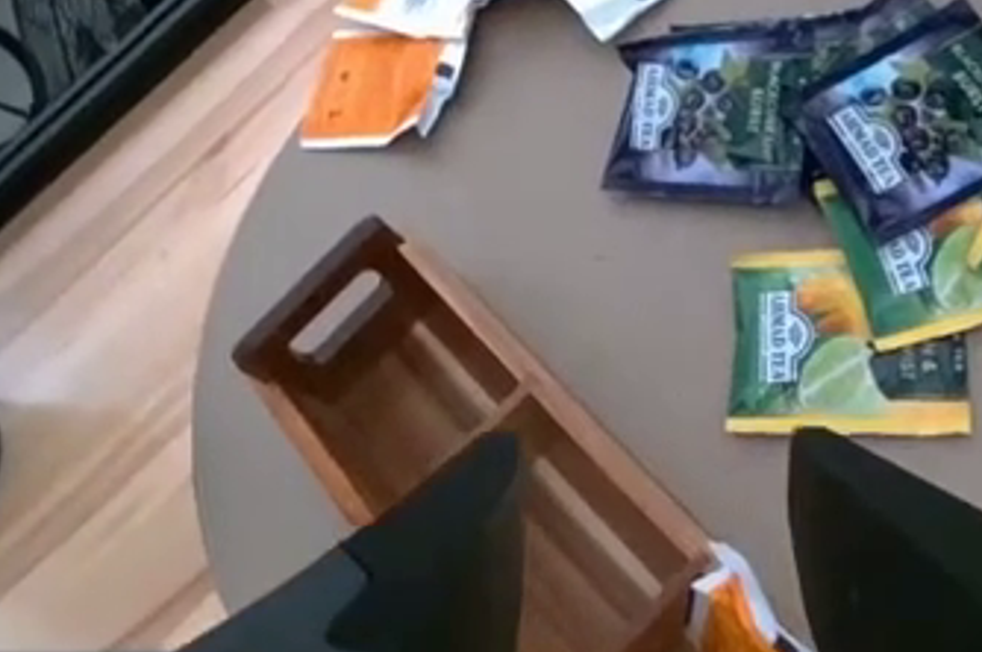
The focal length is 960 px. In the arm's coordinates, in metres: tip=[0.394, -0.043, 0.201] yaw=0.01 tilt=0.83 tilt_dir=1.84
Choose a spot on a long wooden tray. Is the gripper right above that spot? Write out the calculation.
Long wooden tray: pixel (574, 544)
Where the gripper would land: (777, 627)
Offset right in the picture ≈ -0.070 m
Offset up in the picture ≈ 0.038 m
Picture right, in the arm's axes = (cos(yaw), sin(yaw)) = (cos(0.01), sin(0.01)) = (1.000, 0.010)
Picture up, in the arm's axes = (-sin(yaw), cos(yaw)) = (-0.010, 1.000)
Move = offset right × picture right + offset up × picture up = -0.070 × (1.000, 0.010) + 0.038 × (-0.010, 1.000) = (-0.070, 0.037) m
Goal = tip + move = (0.394, -0.043) + (-0.070, 0.037) = (0.324, -0.006) m
Distance to move = √((-0.070)² + 0.037²) = 0.079 m
Lined up (within 0.02 m)? 0.079 ≥ 0.02, so no
